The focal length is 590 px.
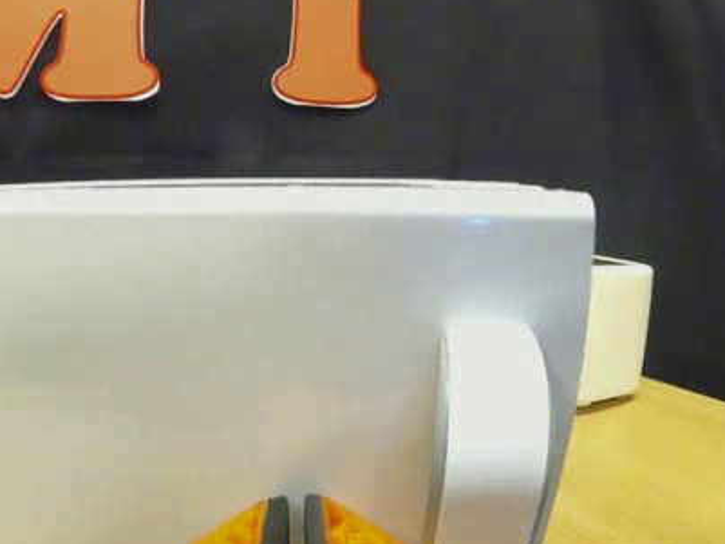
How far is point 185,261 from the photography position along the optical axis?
0.403ft

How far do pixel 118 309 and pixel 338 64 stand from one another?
2.372ft

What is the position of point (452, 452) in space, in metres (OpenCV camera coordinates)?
(0.019, 0.042, 0.112)

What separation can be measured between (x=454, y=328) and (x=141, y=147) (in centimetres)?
63.5

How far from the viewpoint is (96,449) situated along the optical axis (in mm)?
137

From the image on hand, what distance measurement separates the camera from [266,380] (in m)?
0.13

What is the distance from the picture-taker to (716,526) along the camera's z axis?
316 mm

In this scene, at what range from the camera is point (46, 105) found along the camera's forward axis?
0.59 meters

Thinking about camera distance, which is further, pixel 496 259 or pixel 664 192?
pixel 664 192

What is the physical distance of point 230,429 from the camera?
135 mm

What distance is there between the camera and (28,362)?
0.13m

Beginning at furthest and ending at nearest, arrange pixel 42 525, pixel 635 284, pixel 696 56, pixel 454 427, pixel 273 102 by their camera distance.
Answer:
pixel 696 56 > pixel 273 102 > pixel 635 284 > pixel 42 525 > pixel 454 427

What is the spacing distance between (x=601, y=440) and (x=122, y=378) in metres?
0.49

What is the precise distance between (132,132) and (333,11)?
349mm

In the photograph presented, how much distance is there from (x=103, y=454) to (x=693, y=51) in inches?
43.26

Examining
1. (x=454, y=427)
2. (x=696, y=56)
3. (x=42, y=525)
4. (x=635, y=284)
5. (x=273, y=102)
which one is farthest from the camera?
(x=696, y=56)

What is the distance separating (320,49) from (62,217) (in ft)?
2.33

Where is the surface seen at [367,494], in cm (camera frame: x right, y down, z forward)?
(0.3, 6.4, 13.6)

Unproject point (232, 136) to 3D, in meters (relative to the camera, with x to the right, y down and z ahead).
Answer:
(-0.165, -0.199, 0.710)

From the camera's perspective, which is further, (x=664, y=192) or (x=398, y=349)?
(x=664, y=192)

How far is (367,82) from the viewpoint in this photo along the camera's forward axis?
2.580ft

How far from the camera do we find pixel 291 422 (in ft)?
0.44
